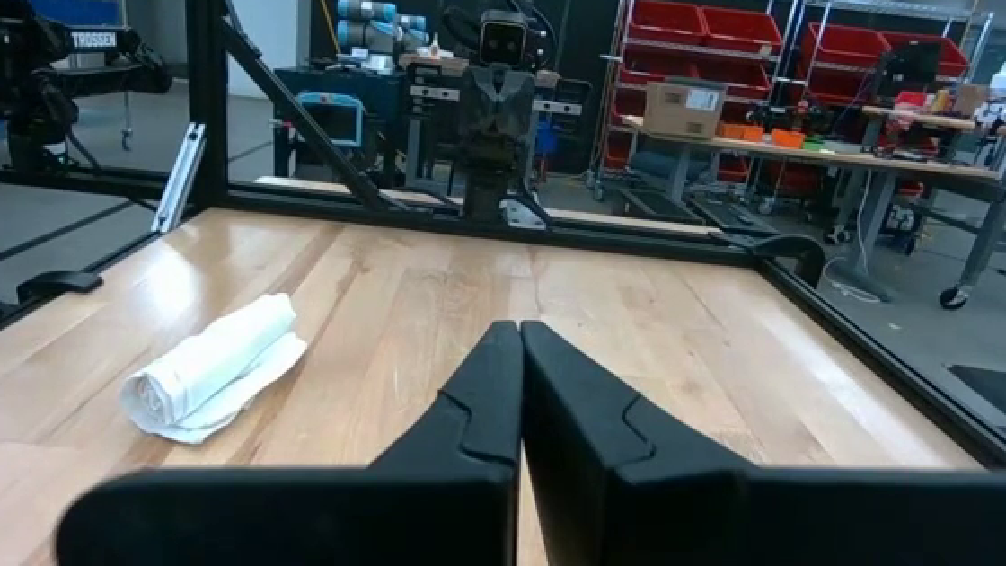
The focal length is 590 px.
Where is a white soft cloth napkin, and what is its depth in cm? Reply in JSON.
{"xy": [189, 392], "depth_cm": 33.9}
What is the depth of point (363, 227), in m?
0.717
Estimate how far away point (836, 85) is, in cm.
350.4
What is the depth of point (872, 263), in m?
3.251
